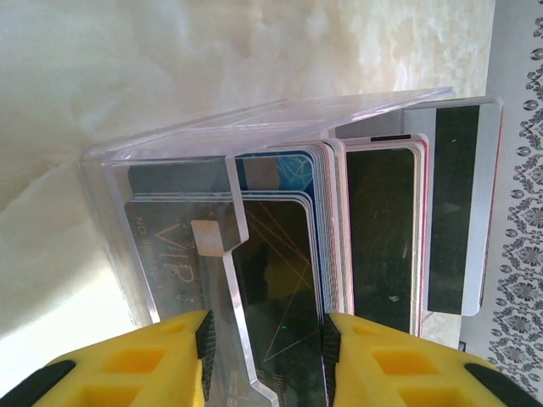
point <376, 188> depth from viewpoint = 9.8 cm
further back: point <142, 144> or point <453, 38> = point <453, 38>
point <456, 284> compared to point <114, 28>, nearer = point <114, 28>
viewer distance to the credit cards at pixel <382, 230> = 10.2 cm
